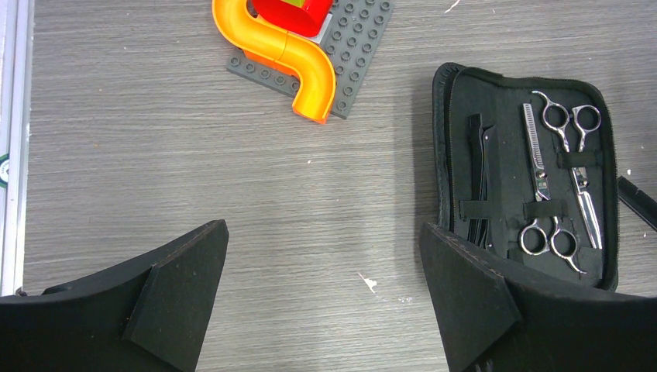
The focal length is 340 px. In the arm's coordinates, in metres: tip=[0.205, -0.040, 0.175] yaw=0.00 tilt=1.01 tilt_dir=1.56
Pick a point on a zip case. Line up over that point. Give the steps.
Zip case: pixel (518, 185)
Going straight down, the gripper lands at: (322, 230)
Gap right in the picture: about 0.187 m
Gap up in the picture: about 0.041 m
Picture right, in the arm's axes = (cos(yaw), sin(yaw)) = (cos(0.00), sin(0.00)) = (1.000, 0.000)
Picture up, in the arm's axes = (-sin(yaw), cos(yaw)) = (0.000, 1.000)
Move = gap right * picture right + gap up * picture up = 0.187 * (1.000, 0.000) + 0.041 * (0.000, 1.000) = (0.187, 0.041) m
Target = tip + move = (0.205, -0.040) + (0.187, 0.041) = (0.392, 0.001) m
Distance to move = sqrt(0.187^2 + 0.041^2) = 0.191 m
Lined up before moving (within 0.02 m)? 0.191 >= 0.02, so no
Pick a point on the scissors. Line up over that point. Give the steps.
Scissors: pixel (578, 172)
Going straight down, the gripper lands at: (322, 230)
Gap right in the picture: about 0.243 m
Gap up in the picture: about 0.053 m
Picture right, in the arm's axes = (cos(yaw), sin(yaw)) = (cos(0.00), sin(0.00)) = (1.000, 0.000)
Picture up, in the arm's axes = (-sin(yaw), cos(yaw)) = (0.000, 1.000)
Move = gap right * picture right + gap up * picture up = 0.243 * (1.000, 0.000) + 0.053 * (0.000, 1.000) = (0.243, 0.053) m
Target = tip + move = (0.205, -0.040) + (0.243, 0.053) = (0.448, 0.013) m
Distance to move = sqrt(0.243^2 + 0.053^2) = 0.249 m
Lined up before moving (within 0.02 m)? 0.249 >= 0.02, so no
